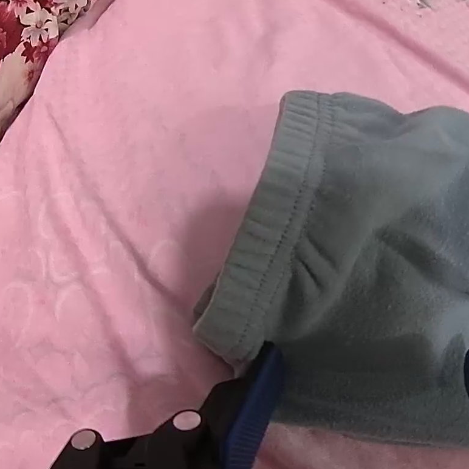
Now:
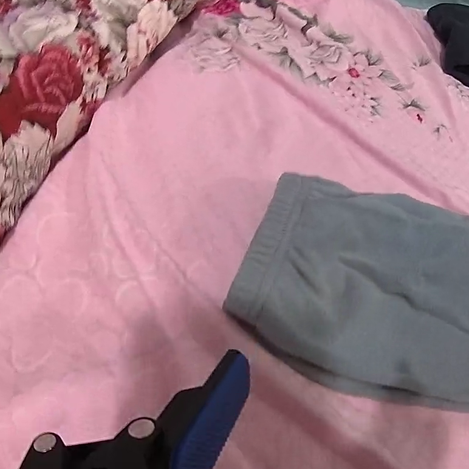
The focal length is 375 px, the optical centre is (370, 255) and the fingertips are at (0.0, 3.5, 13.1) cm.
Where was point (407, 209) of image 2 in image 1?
out of view
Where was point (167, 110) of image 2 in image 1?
[140, 30]
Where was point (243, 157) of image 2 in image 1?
[235, 76]
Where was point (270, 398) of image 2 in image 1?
[268, 457]
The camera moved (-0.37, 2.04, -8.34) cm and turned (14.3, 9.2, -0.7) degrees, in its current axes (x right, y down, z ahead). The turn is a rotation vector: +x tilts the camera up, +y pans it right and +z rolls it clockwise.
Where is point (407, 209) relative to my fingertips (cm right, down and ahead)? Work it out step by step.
Match in image 1: out of view, so can't triangulate
Depth: about 25.1 cm
Right of the camera = (x - centre x) * depth / focal length = (407 - 370) * 25.1 / 375 = 2.5 cm
Down from the camera = (y - centre y) * depth / focal length = (209 - 255) * 25.1 / 375 = -3.1 cm
From the fingertips = (right, down, depth) - fingertips = (2.5, -3.1, 25.1) - (0.0, 3.5, 13.1) = (2.5, -6.6, 12.0) cm
Is that point where the fingertips would close? no
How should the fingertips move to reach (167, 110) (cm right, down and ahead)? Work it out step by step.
Match in image 1: (140, 30)
Lens distortion: too large to triangulate
Depth: about 25.6 cm
Right of the camera: about -16.6 cm
Down from the camera: about -11.8 cm
From the fingertips = (right, down, depth) - fingertips = (-16.6, -11.8, 25.6) - (0.0, 3.5, 13.1) = (-16.6, -15.3, 12.5) cm
Is that point where the fingertips would close? no
